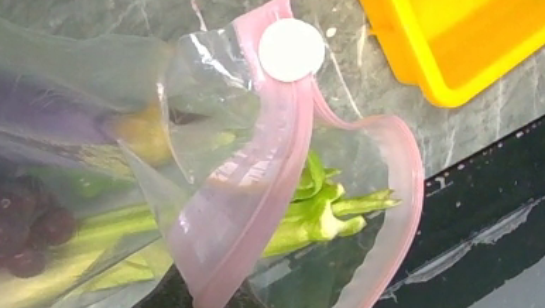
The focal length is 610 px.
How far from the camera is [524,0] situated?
18.50 inches

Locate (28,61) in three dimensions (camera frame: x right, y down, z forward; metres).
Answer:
(-0.145, -0.055, 0.357)

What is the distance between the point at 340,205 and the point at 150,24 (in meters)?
0.191

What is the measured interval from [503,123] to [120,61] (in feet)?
1.013

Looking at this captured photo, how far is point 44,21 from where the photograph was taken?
1.180ft

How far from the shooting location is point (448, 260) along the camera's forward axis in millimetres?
492

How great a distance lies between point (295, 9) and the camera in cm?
42.0

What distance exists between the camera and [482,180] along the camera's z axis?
49.8 centimetres

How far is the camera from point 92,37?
14.60 inches

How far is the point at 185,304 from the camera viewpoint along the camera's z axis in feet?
0.331

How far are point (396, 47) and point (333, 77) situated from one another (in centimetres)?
4.8

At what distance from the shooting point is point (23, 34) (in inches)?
13.99

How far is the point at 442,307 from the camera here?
0.495m

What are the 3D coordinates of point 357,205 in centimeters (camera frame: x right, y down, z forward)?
(3.6, 2.2, 26.0)

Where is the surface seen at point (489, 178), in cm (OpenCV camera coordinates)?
(17.4, 2.1, 50.1)
